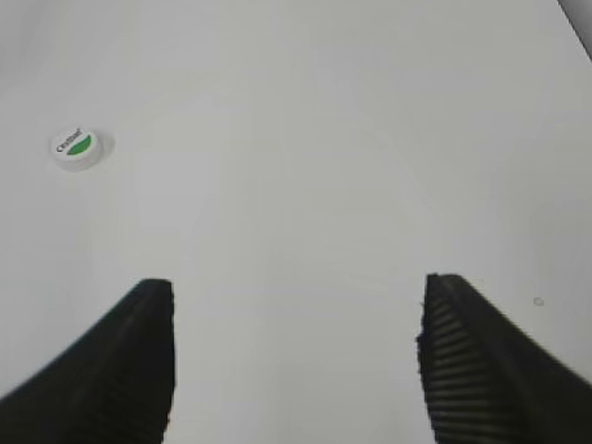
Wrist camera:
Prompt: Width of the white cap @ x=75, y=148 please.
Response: 3.3 cm

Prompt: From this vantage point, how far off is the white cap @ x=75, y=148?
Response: 43.6 cm

